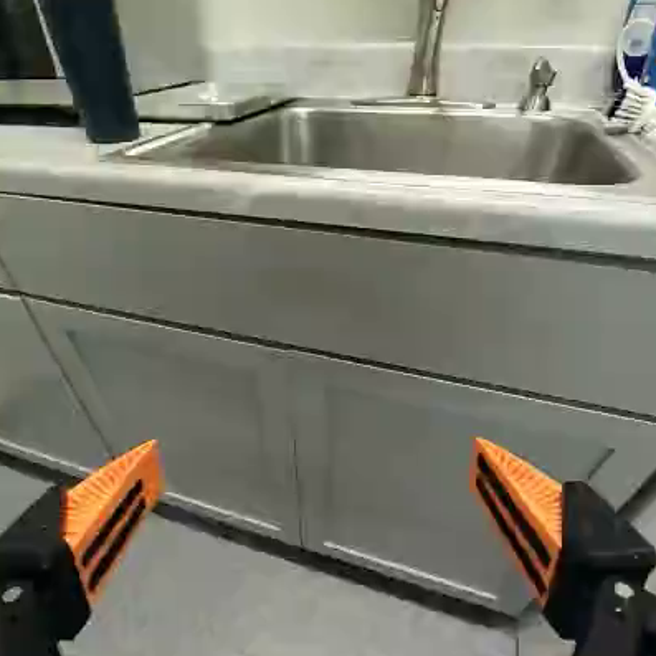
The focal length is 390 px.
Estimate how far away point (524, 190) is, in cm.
34.4
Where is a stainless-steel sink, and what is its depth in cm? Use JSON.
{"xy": [397, 144], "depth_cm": 74.0}
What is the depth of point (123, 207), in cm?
45.4
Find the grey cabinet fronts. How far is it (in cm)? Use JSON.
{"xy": [430, 455], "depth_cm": 55.2}
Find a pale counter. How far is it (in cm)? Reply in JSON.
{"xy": [314, 202], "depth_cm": 37.8}
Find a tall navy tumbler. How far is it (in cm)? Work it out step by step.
Pixel: (91, 63)
Endpoints: (52, 52), (121, 38)
Span in pixels = sqrt((121 - 52)**2 + (52 - 38)**2) = 70 px
Actual span ~ 8.5 cm
Depth = focal length * actual span / span in pixels = 390 * 8.5 / 70 = 47.4 cm
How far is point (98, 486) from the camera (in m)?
0.142
